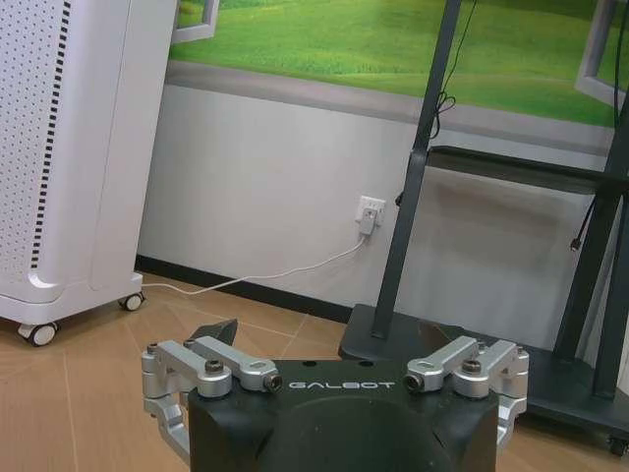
Can you tell me which is farther away, the spot at pixel (515,288) or the spot at pixel (18,418)? The spot at pixel (515,288).
Distance, the spot at pixel (18,418) to the spot at pixel (38,267)? A rough figure will do. 28 cm.
For the spot at pixel (549,147) and the spot at pixel (542,393), whose distance to the camera is larger? The spot at pixel (549,147).
